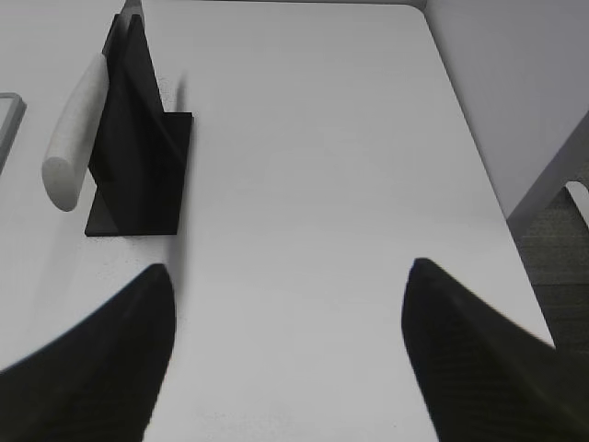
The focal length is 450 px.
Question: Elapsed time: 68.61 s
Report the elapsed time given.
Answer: 68.61 s

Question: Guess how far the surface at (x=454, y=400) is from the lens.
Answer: I'd say 9.1 cm.

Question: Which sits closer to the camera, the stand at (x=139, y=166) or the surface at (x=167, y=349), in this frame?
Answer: The surface at (x=167, y=349) is closer.

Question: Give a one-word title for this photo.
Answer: Tabletop

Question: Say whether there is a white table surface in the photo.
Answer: Yes, there is a white table surface in the photo.

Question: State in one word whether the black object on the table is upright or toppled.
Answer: Upright

